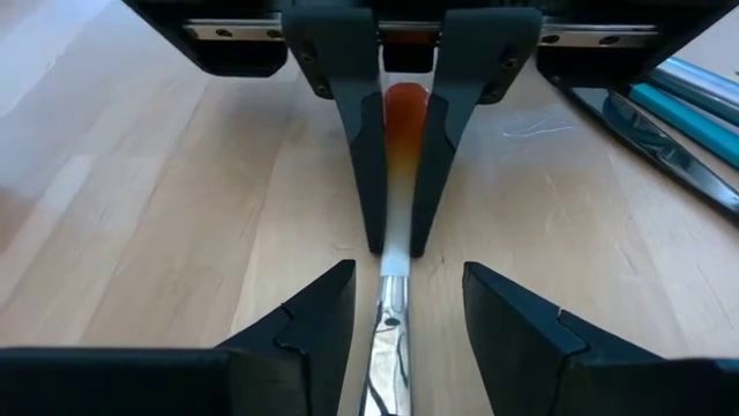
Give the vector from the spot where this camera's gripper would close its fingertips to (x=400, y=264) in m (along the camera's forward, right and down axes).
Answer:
(0.017, -0.001, -0.001)

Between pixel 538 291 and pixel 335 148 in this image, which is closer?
pixel 538 291

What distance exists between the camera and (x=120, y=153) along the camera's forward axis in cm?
16.7

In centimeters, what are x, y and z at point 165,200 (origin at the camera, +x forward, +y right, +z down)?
(15.0, -8.4, -0.5)

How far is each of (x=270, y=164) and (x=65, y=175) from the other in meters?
0.089

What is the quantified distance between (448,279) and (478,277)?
1.41 inches

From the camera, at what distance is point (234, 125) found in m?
0.175

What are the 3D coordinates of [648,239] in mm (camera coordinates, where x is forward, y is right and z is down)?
(134, 100, 10)

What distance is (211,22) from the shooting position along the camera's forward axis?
0.127 m

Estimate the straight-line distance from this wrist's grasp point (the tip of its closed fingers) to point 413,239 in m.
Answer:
0.020

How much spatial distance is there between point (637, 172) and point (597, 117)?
0.105 ft

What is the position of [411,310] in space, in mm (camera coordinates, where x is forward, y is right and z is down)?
(122, 13, 32)

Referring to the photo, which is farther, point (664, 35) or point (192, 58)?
point (192, 58)

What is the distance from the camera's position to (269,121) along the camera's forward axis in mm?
176

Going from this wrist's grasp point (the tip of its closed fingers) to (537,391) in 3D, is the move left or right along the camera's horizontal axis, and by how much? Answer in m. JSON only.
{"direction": "right", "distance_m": 0.019}

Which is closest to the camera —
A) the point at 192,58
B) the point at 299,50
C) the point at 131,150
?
the point at 299,50

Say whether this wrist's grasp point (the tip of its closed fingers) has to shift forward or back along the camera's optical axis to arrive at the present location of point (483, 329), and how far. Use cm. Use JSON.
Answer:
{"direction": "back", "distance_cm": 2.1}

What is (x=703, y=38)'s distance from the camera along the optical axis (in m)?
0.204

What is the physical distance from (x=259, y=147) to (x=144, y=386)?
14.1 cm

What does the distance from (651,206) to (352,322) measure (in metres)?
0.126

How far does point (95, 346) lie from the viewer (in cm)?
11.7

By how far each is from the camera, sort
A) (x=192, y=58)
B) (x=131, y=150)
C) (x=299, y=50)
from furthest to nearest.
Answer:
(x=131, y=150)
(x=192, y=58)
(x=299, y=50)

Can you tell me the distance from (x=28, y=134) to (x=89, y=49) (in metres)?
0.072

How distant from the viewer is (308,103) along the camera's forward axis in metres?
0.183

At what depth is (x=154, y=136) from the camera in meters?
0.172

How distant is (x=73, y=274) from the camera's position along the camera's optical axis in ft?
0.434

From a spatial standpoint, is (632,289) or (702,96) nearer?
(632,289)
